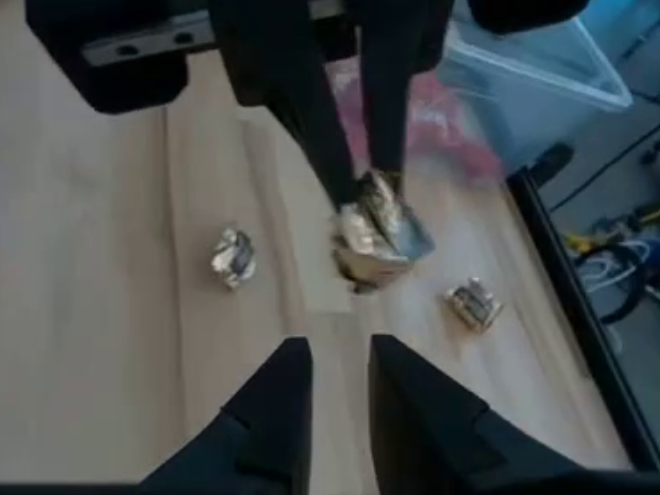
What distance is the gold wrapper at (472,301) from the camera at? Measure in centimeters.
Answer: That's 47.2 cm.
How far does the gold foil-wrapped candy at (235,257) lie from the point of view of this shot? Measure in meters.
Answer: The depth is 0.380 m.
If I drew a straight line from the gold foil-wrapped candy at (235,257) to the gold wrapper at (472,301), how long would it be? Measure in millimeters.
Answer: Roughly 212 mm.
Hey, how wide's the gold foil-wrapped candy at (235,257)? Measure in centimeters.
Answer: 3.2 cm
